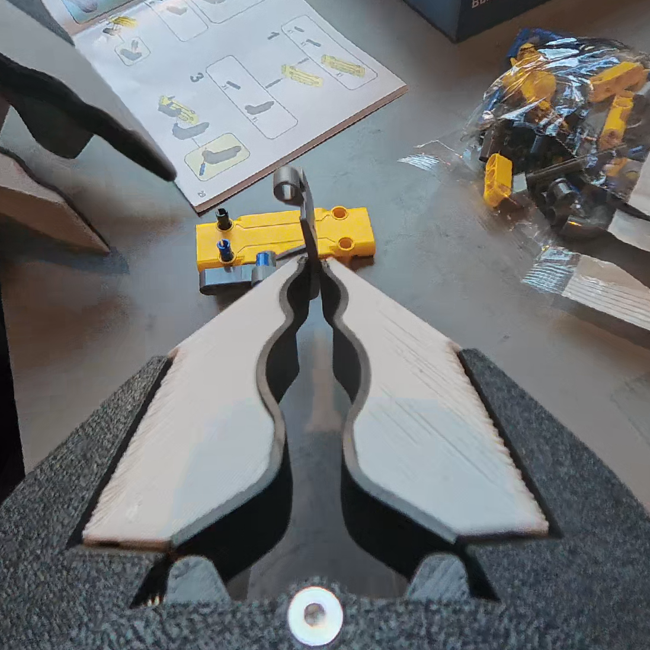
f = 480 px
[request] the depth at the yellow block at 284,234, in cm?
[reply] 19.5 centimeters
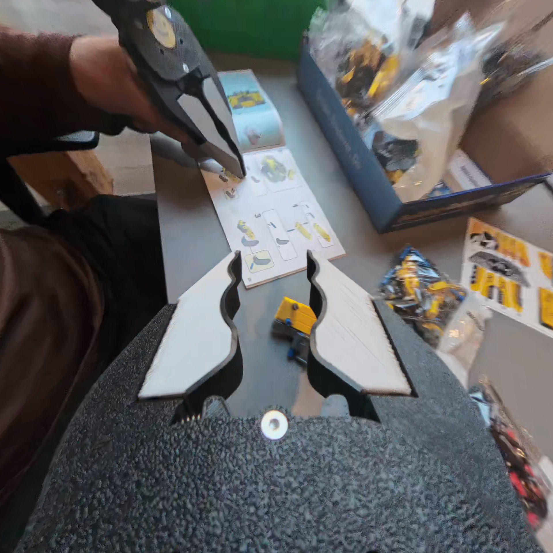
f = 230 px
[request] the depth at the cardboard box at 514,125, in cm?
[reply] 32.2 centimeters
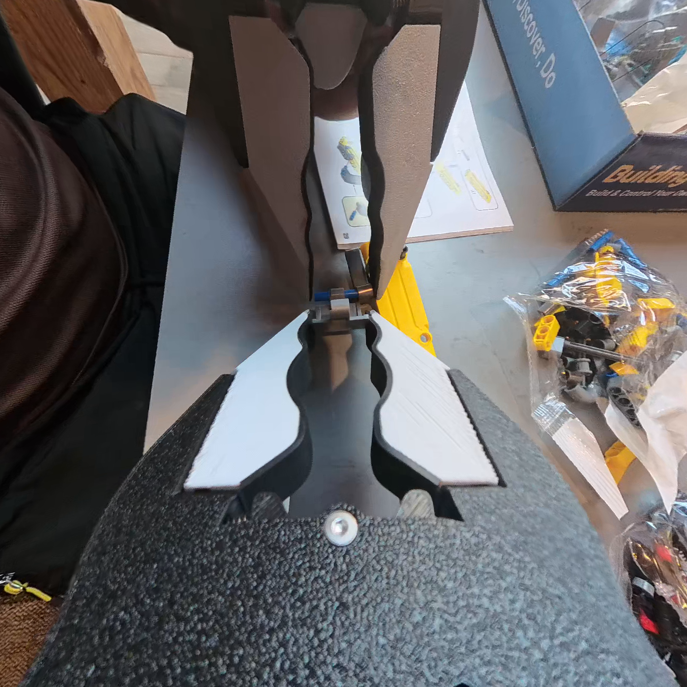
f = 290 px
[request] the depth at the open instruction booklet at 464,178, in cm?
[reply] 20.7 centimeters
